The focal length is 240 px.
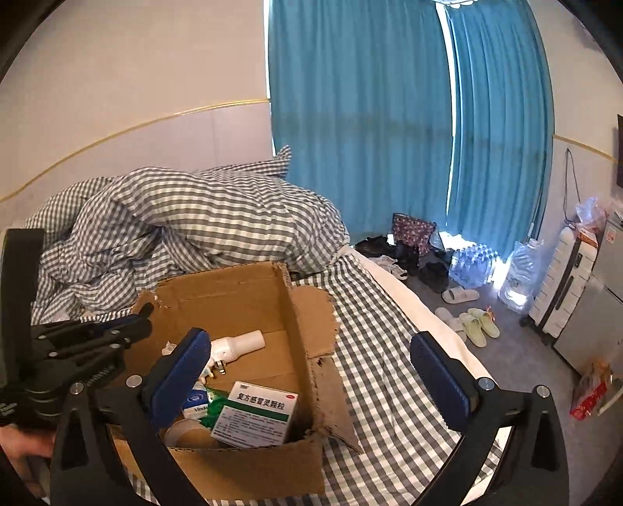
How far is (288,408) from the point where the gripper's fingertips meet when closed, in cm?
14.3

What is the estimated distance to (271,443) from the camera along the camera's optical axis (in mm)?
177

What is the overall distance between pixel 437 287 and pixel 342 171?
1.011 meters

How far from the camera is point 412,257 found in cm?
165.8

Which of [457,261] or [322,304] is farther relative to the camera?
[457,261]

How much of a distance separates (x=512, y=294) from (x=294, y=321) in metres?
1.615

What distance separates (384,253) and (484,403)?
5.917 feet

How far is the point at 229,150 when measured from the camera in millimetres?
1214

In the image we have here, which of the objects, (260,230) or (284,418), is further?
(260,230)

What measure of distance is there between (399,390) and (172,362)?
330 mm

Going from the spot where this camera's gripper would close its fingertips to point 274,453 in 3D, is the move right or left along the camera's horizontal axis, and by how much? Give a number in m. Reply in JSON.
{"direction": "left", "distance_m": 0.028}

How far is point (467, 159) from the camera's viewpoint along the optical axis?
1637mm

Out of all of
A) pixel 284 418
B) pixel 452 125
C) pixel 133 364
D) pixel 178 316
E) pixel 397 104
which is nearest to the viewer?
pixel 284 418

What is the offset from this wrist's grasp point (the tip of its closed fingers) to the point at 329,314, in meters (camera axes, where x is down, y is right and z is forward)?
(0.019, 0.018, 0.119)

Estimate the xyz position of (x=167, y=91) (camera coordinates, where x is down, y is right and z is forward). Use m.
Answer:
(-0.954, -0.810, 0.914)

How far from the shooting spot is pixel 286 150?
97.8 cm

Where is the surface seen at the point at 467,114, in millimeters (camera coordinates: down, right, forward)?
(-1255, 1329, 1447)

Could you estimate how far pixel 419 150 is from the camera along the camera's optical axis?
164.4 cm

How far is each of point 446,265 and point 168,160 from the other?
202.0cm

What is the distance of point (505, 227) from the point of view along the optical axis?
1.454 meters

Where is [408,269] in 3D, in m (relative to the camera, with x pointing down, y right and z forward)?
(0.062, 0.685, 1.612)

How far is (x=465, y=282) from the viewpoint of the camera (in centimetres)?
140.8

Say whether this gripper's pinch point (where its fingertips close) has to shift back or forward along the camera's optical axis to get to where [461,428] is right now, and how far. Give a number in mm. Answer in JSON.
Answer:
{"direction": "back", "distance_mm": 74}

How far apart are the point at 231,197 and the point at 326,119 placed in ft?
4.092

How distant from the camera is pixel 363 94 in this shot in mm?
1323

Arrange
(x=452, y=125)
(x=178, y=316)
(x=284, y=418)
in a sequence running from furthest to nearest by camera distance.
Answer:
(x=452, y=125) → (x=178, y=316) → (x=284, y=418)

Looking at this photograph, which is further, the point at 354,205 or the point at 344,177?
the point at 354,205
